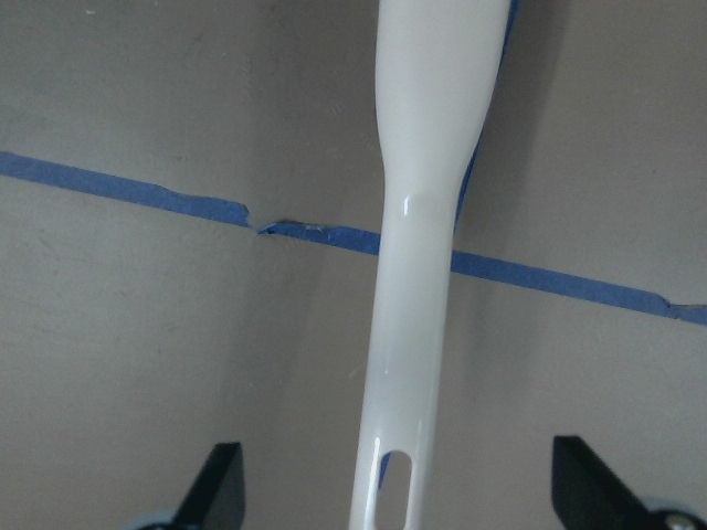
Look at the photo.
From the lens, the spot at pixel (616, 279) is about 23 centimeters away.
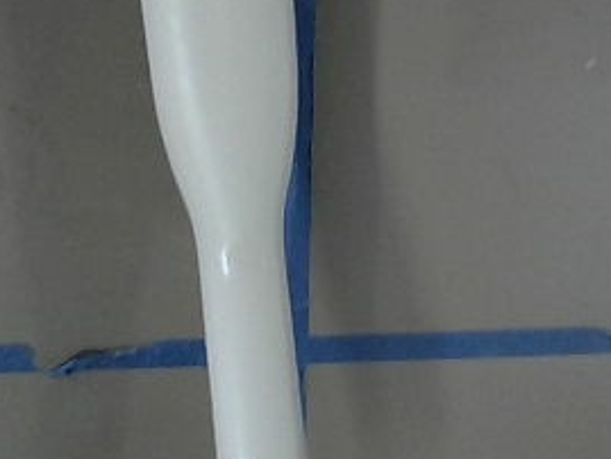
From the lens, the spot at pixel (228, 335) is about 28 centimeters away.
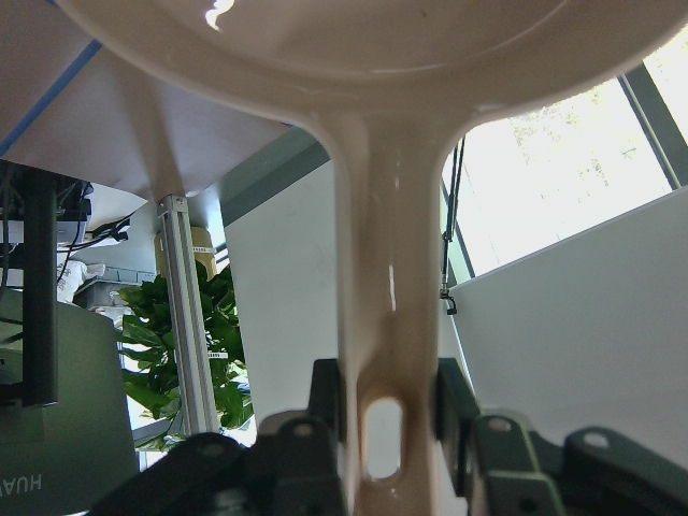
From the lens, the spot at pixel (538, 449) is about 10 centimeters away.
